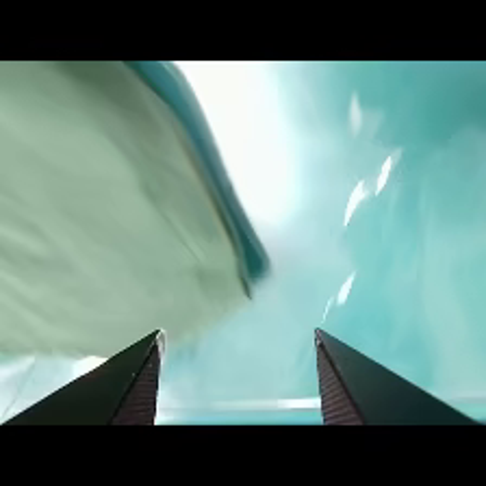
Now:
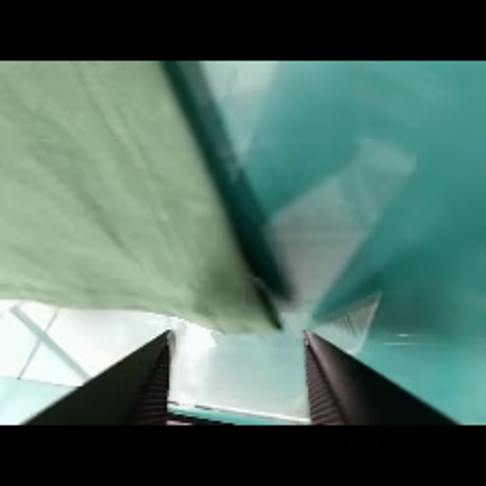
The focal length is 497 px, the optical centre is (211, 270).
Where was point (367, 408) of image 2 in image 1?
on the gripper
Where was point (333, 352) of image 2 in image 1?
on the gripper
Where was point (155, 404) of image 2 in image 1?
on the gripper
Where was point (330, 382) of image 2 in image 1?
on the gripper
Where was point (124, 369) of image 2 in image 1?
on the gripper
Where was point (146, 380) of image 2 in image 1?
on the gripper
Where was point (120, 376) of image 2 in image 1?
on the gripper
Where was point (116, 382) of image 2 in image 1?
on the gripper
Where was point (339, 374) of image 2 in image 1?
on the gripper
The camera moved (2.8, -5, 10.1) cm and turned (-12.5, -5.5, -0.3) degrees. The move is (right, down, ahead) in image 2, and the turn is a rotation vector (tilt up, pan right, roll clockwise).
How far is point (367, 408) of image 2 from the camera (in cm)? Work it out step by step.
In image 1: it moves with the camera, so can't triangulate
Depth by eye ≈ 11.8 cm
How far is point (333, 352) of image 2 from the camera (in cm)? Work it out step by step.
In image 1: it moves with the camera, so can't triangulate
Depth by eye ≈ 15.0 cm
